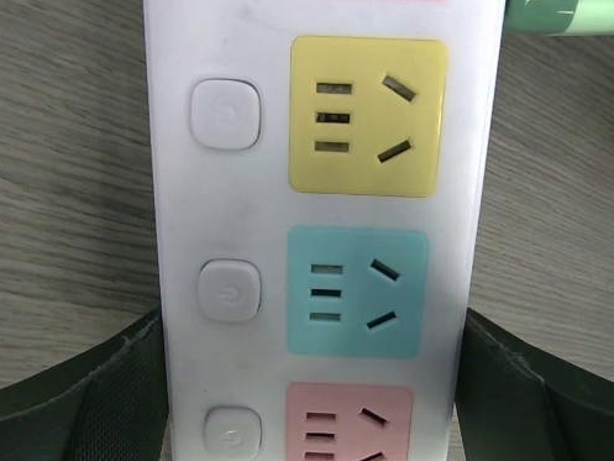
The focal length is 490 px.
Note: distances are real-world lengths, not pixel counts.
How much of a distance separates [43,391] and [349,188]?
0.235 ft

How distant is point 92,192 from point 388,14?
90 millimetres

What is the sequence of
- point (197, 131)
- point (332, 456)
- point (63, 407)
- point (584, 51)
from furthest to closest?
point (584, 51), point (332, 456), point (197, 131), point (63, 407)

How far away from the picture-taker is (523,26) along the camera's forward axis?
10.6 cm

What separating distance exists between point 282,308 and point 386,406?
0.127 feet

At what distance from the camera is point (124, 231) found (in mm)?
141

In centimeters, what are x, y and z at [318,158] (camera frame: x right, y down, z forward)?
(0.3, -1.6, 11.0)

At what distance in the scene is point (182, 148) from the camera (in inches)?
4.39

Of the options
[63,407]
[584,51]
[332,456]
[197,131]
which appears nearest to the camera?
[63,407]

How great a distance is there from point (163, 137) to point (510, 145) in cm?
13.6

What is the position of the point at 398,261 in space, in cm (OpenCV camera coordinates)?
(2.2, 0.7, 11.4)

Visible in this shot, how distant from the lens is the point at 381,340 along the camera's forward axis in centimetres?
12.0

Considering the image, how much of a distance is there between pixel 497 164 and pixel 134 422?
0.508ft

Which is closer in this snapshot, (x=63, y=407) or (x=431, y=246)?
(x=63, y=407)

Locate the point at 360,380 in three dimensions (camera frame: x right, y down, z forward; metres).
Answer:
(0.014, 0.039, 0.123)

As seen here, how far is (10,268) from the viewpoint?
13.3 cm

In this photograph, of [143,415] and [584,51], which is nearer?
[143,415]

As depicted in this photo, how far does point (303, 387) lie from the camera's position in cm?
12.5

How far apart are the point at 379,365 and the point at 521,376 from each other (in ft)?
0.129

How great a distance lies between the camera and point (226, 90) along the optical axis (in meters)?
0.108

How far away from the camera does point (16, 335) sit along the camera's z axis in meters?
0.137

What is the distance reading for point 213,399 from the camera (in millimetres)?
127
